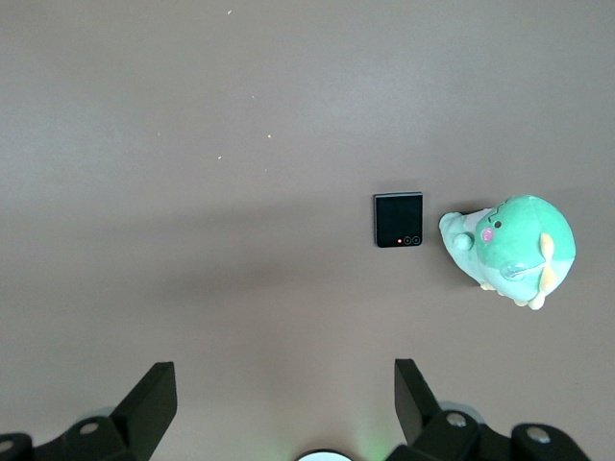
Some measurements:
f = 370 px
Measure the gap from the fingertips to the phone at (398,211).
Approx. 43.9 centimetres.
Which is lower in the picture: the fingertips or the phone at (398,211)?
The fingertips.
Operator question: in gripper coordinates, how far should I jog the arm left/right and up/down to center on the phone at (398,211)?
14.9 centimetres to the right and 4.3 centimetres up.
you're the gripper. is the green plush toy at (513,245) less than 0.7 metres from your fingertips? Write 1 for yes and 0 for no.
1
